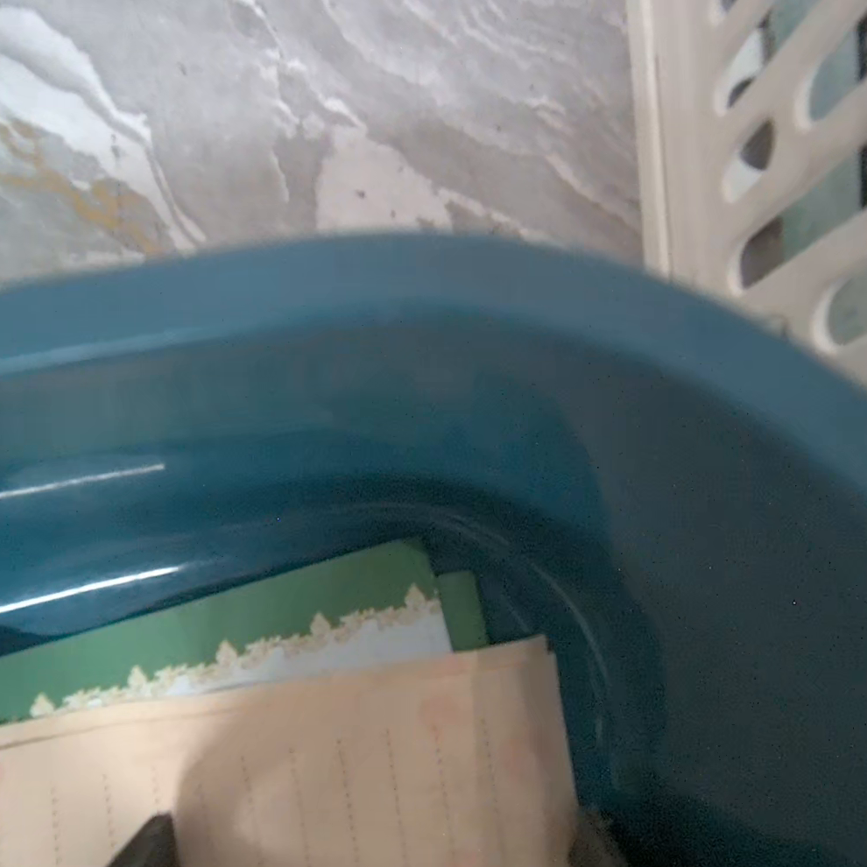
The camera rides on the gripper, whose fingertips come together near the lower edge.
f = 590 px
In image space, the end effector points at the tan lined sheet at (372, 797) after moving up.
